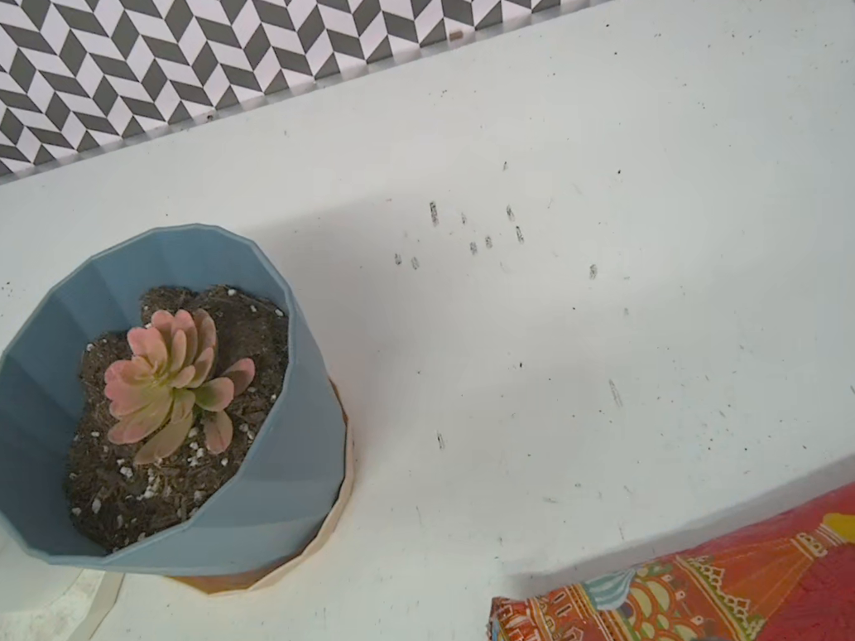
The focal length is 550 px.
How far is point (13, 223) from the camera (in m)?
0.488
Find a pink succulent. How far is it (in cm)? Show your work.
Pixel: (160, 387)
Opposite edges: (104, 391), (253, 378)
Size in pixels = sqrt((253 - 104)**2 + (391 - 378)**2) = 150 px
Real size ~ 5.9 cm
Depth = focal length * real size / size in pixels = 550 * 5.9 / 150 = 21.6 cm
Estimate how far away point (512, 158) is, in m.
0.386
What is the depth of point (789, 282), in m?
0.299
